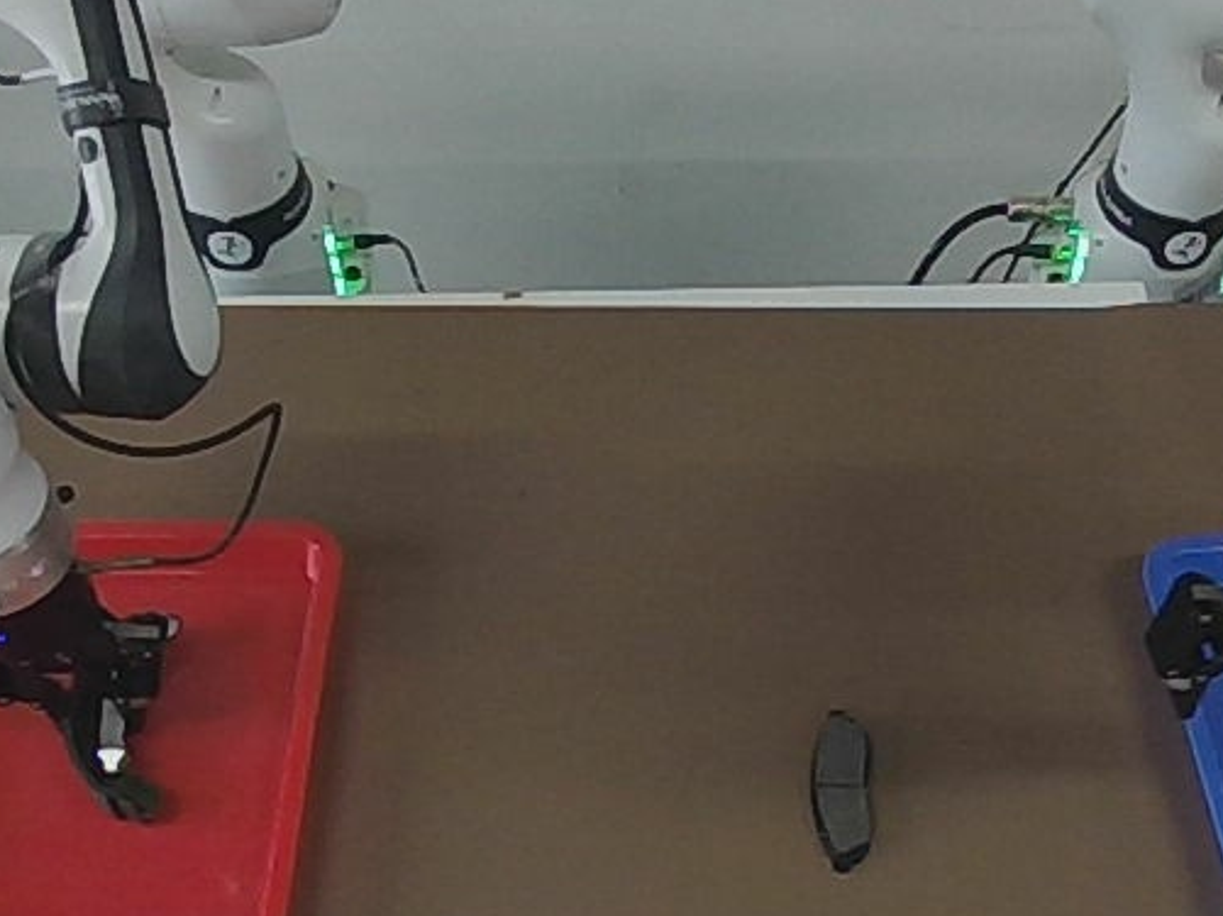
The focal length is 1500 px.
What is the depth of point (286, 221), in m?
1.290
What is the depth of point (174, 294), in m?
0.787
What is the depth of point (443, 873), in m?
0.946
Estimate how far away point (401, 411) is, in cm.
116.9
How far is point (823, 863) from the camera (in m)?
0.955
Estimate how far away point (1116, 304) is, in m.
1.250
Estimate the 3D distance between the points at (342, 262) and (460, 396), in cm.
27.7
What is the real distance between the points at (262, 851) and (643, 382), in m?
0.474
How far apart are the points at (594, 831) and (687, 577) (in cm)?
21.1
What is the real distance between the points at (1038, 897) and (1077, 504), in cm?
32.8
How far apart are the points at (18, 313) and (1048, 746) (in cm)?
67.8
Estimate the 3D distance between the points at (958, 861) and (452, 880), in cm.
32.1
